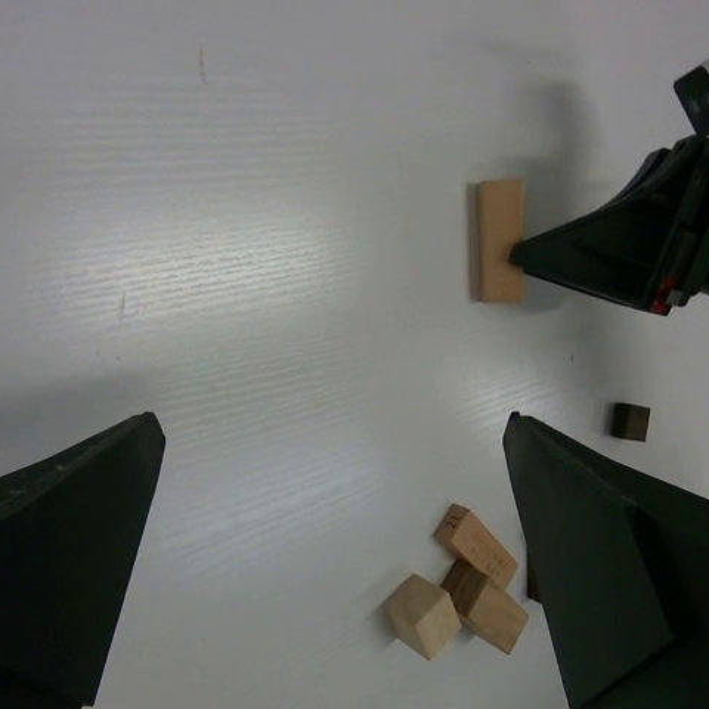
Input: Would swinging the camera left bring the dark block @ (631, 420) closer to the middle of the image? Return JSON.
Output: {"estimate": "no"}
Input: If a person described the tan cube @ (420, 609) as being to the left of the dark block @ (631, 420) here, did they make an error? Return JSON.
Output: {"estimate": "no"}
